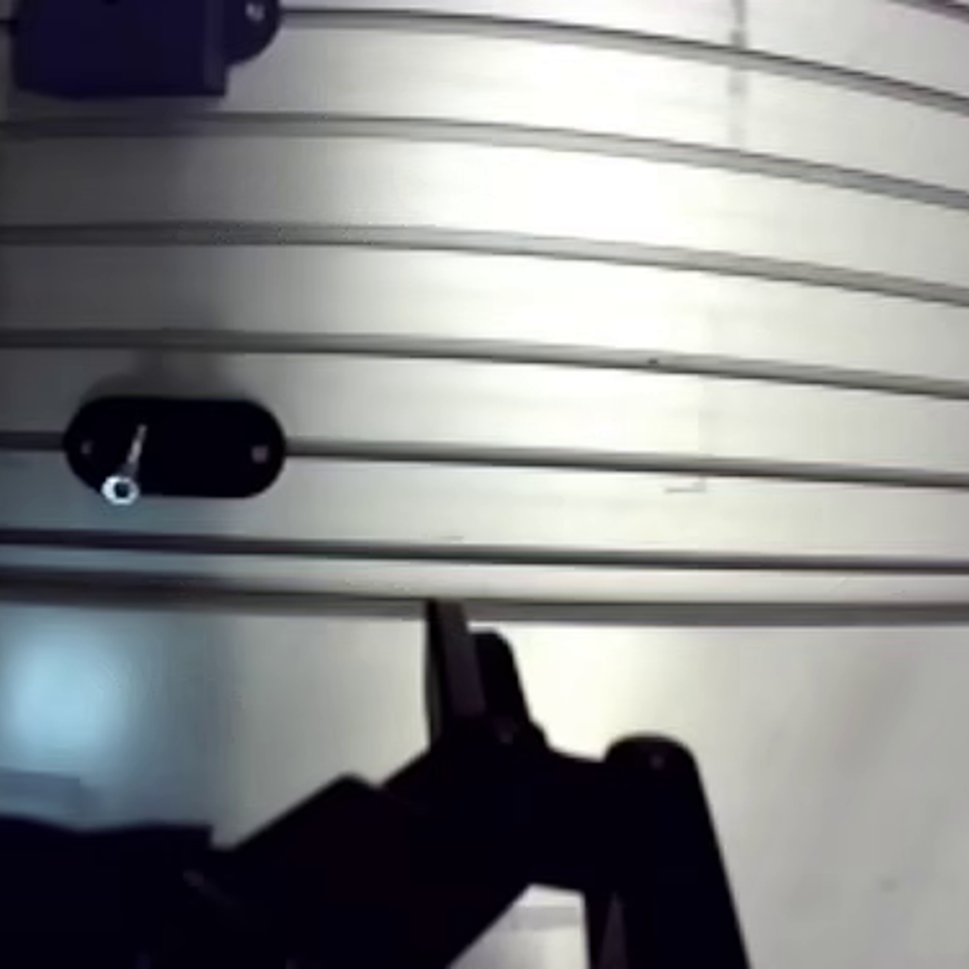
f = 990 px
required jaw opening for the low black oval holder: 4.5 cm
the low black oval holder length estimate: 10.5 cm
